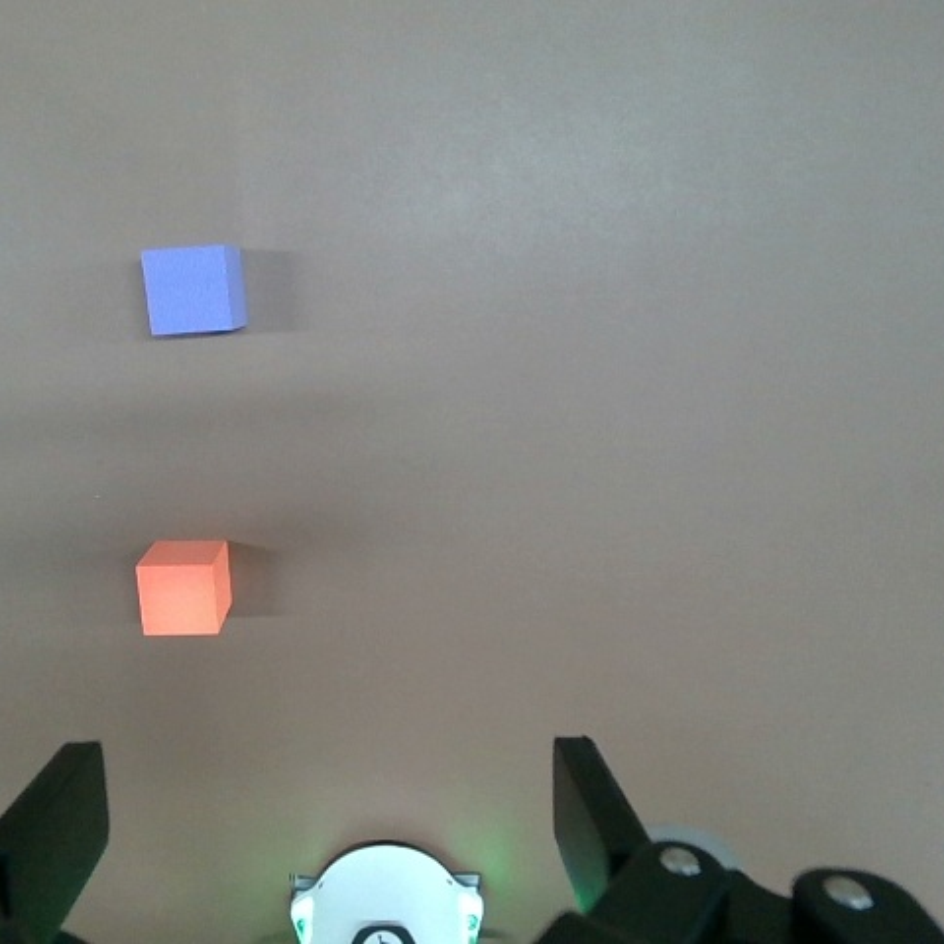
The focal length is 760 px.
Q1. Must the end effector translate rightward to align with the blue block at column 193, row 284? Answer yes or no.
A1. No.

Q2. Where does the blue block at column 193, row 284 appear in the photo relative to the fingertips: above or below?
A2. Above.

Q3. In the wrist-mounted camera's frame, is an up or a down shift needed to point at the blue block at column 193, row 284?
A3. up

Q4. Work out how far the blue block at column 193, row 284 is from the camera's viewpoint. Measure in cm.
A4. 54.5

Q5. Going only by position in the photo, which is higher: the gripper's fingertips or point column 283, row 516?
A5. Point column 283, row 516.

